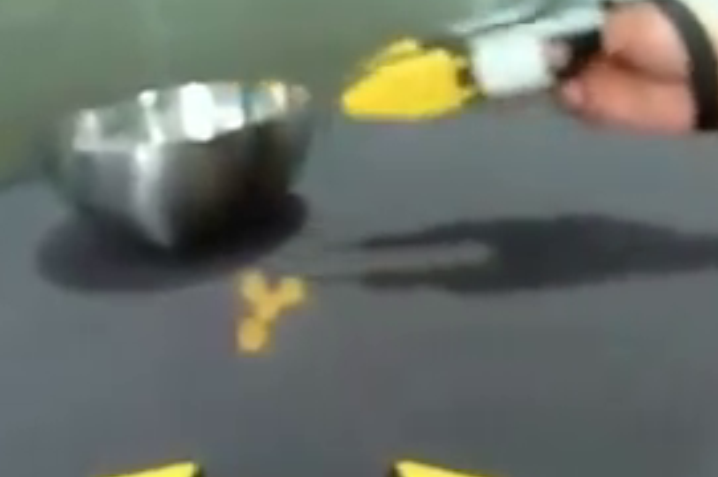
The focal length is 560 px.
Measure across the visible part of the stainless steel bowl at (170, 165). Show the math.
Real span ≈ 16.5 cm
Edges: (49, 165), (300, 165)
Span in the image = 300 − 49 = 251 px
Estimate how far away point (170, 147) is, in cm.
30.0
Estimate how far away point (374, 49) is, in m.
0.859
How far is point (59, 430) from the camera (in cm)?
21.4
